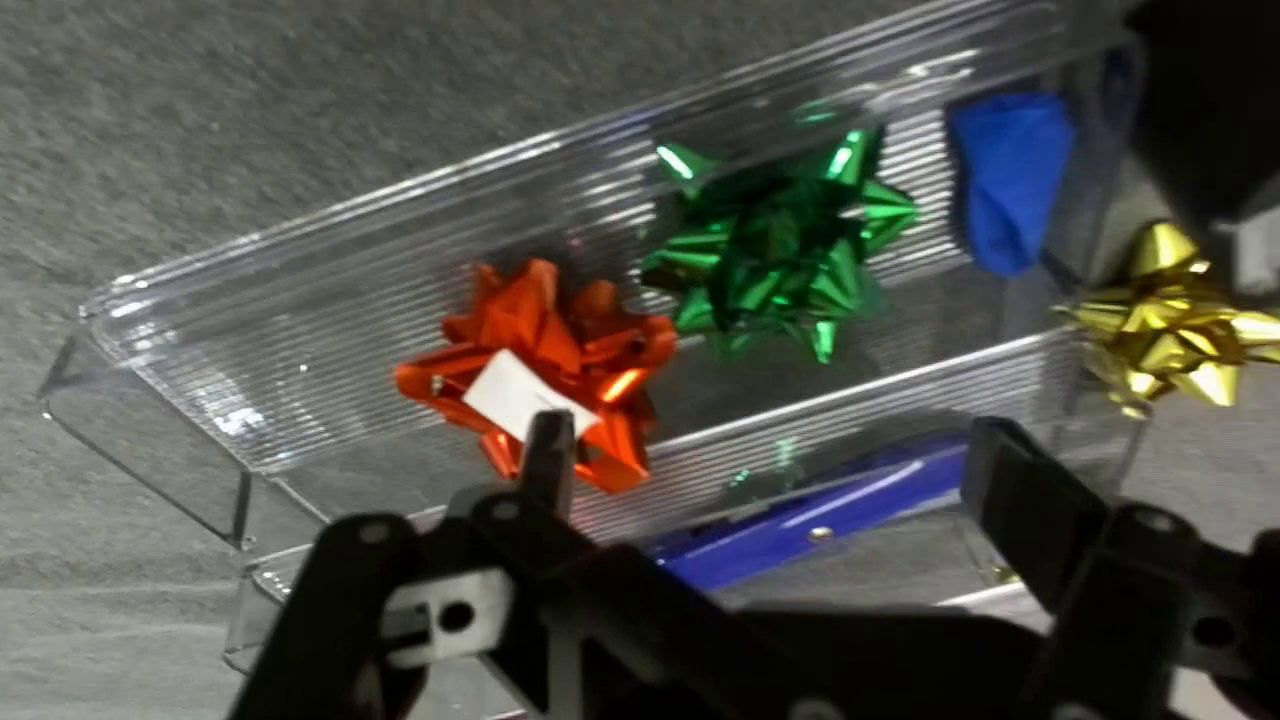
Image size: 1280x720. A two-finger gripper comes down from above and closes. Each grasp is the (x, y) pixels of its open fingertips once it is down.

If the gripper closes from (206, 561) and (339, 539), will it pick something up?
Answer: Yes

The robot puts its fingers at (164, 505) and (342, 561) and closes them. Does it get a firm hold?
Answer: Yes

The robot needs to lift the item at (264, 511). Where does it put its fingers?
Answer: [[211, 549], [324, 556]]

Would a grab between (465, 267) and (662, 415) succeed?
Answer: Yes

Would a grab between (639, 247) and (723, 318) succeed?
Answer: No

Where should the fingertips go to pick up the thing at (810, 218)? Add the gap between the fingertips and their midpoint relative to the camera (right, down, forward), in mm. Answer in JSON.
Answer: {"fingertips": [[600, 229], [728, 359]], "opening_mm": 63, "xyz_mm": [8, -17, 200]}

